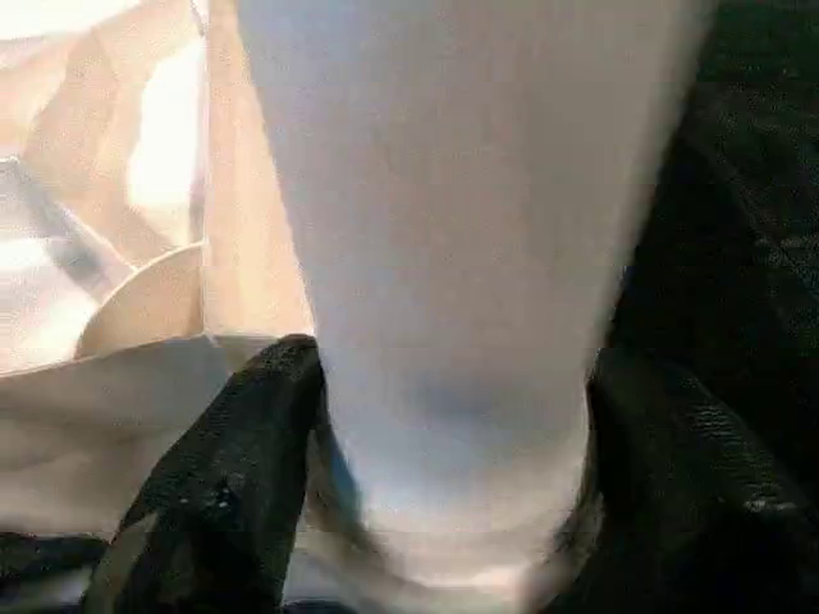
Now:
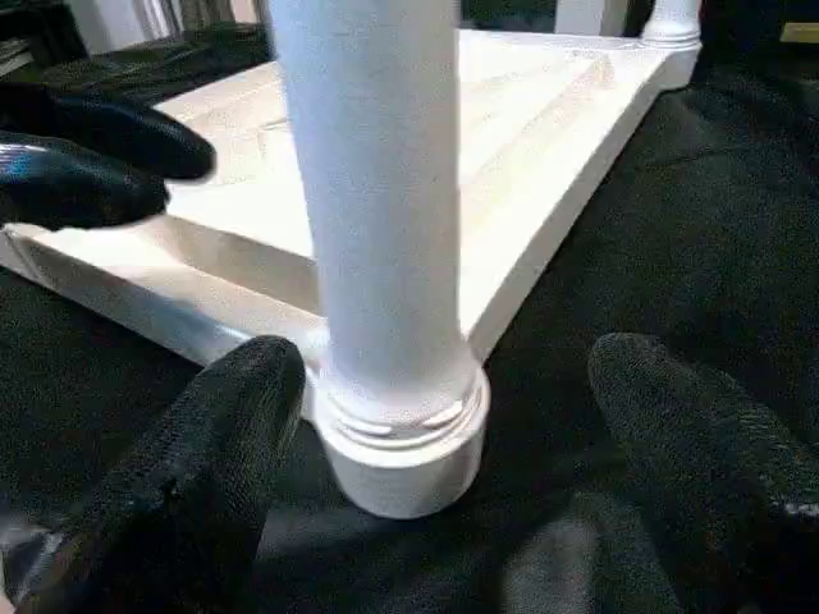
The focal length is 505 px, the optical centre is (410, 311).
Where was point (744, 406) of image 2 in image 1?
on the gripper
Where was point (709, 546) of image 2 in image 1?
on the gripper
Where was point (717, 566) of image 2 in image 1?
on the gripper
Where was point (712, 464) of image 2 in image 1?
on the gripper
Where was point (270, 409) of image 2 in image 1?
on the gripper
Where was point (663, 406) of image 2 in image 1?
on the gripper
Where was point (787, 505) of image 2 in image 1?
on the gripper
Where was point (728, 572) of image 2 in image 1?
on the gripper
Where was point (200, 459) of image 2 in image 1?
on the gripper
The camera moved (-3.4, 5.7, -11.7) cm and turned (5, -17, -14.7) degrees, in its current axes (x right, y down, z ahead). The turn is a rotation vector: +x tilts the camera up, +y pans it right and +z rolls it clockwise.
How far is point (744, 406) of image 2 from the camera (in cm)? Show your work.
Same point in image 1: it moves with the camera, so can't triangulate
Depth ≈ 7.7 cm
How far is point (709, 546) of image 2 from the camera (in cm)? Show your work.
Same point in image 1: it moves with the camera, so can't triangulate
Depth ≈ 7.3 cm
